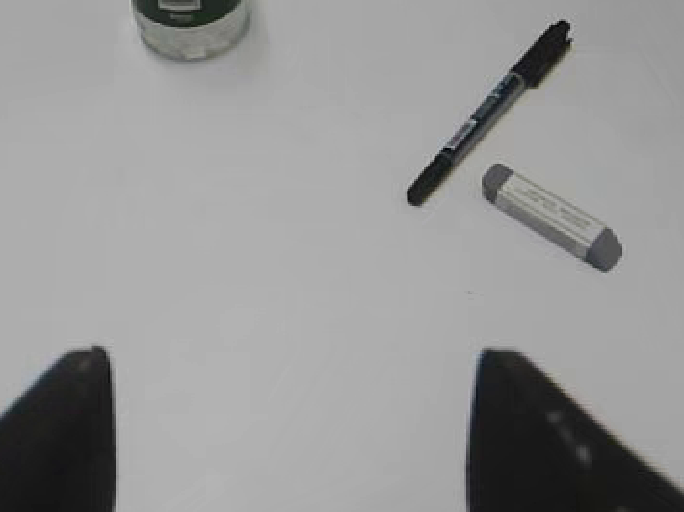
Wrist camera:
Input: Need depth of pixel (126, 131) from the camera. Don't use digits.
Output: Forty-five centimetres
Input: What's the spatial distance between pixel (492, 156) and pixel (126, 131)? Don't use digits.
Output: Eighteen centimetres
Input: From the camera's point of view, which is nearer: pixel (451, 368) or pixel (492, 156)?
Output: Pixel (451, 368)
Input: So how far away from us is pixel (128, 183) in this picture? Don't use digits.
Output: Forty-three centimetres
